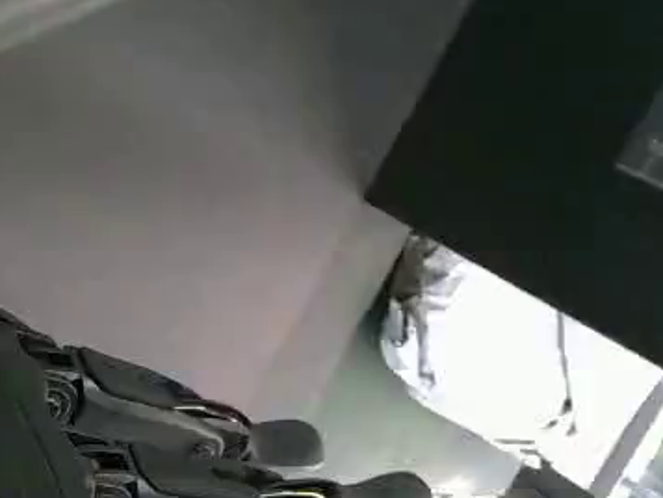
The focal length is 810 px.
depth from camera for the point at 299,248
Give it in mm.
316 mm.
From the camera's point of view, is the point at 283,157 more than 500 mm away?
No.
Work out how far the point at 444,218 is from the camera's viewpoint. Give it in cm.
31 cm.
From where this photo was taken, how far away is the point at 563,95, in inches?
11 in.
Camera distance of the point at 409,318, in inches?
15 in.
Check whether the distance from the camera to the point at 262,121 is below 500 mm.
Yes.
